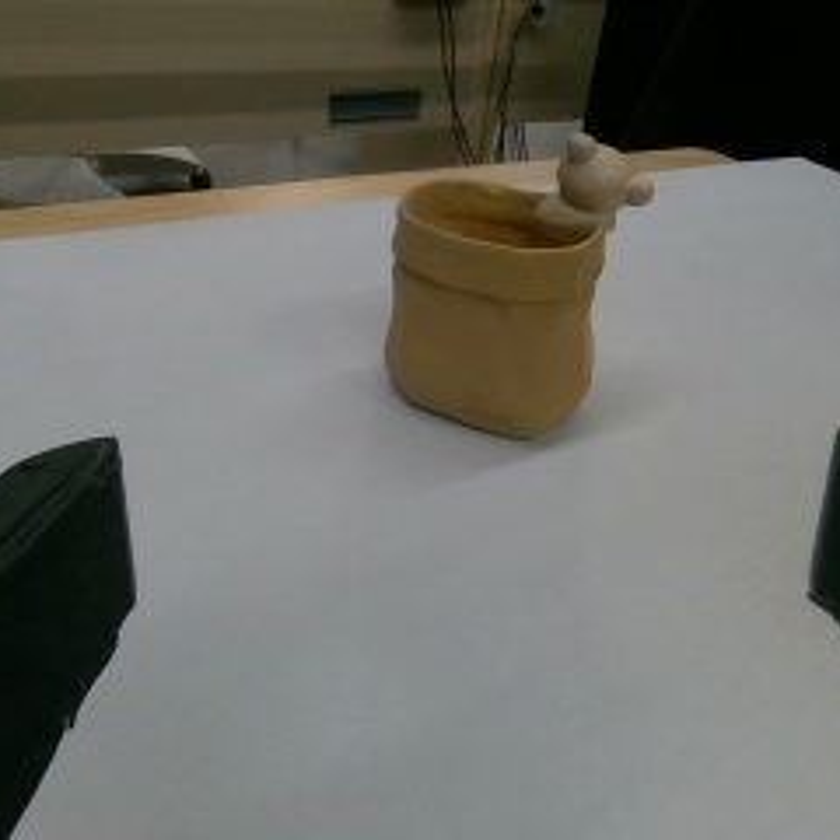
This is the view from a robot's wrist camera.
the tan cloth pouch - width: 72 millimetres
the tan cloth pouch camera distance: 255 millimetres
